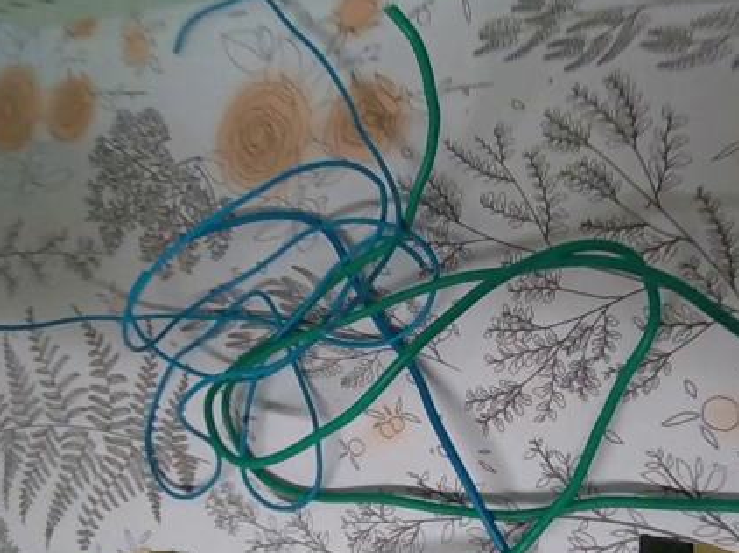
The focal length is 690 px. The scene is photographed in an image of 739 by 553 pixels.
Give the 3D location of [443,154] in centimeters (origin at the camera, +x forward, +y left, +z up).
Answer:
(21.1, -2.3, 3.7)

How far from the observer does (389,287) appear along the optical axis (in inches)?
8.53

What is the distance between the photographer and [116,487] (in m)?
0.270

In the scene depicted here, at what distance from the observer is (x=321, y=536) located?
22.1 centimetres

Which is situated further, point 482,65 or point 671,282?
point 482,65

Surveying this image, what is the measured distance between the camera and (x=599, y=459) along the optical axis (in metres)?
0.179

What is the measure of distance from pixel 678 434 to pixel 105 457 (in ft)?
0.705

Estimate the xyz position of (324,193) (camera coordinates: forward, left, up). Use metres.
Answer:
(0.232, 0.015, 0.027)

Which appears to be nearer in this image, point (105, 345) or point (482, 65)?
point (482, 65)

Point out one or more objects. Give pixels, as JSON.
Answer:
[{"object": "blue cables", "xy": [359, 275]}, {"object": "green cables", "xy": [725, 506]}]

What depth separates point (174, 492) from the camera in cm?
25.5

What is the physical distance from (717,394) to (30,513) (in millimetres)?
276

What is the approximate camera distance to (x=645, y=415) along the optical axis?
174 mm

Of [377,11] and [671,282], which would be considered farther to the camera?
[377,11]

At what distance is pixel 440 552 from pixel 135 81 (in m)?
0.214

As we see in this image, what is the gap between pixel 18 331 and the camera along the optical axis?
30.8 centimetres

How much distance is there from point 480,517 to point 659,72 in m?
0.132

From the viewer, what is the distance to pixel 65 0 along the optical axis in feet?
0.906
